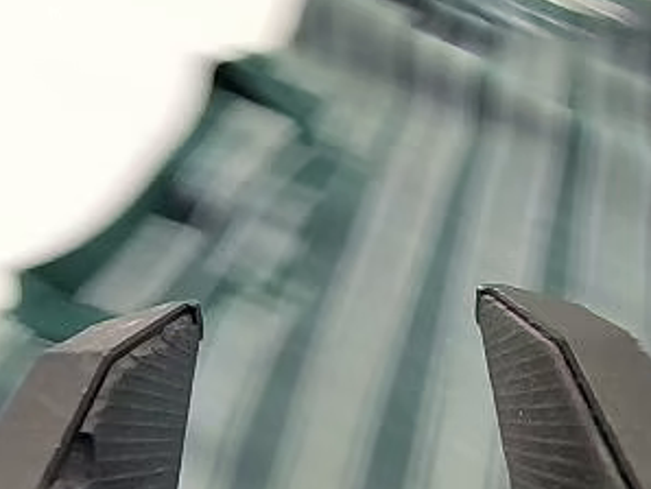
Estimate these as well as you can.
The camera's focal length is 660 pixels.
<question>Report the depth value at the surface at (376, 385). In meters, please. Tell me briefly.</question>
<answer>Estimated at 0.223 m.</answer>
<question>what is distance of the surface at (309, 319) to the camera
In meters, please. Answer in a sentence.</question>
<answer>Its depth is about 0.242 m.</answer>
<question>Estimate the distance between the camera and the surface at (75, 455). In meters, please. Tell me briefly.</question>
<answer>About 0.061 m from the camera.</answer>
<question>Now find how far the surface at (470, 97) is from the surface at (376, 385). In meters, please. Tell me briefly.</question>
<answer>0.161 m or so.</answer>
<question>the depth at the surface at (562, 391), in meters? Answer in a sentence.</question>
<answer>The surface at (562, 391) sits about 0.070 m away.</answer>
<question>Report the depth value at the surface at (470, 97). In meters, please. Answer in a sentence.</question>
<answer>It's about 0.321 m away.</answer>
<question>Next, the distance between the surface at (562, 391) and the surface at (309, 319). In meters, please. Tell me briefly.</question>
<answer>About 0.175 m.</answer>
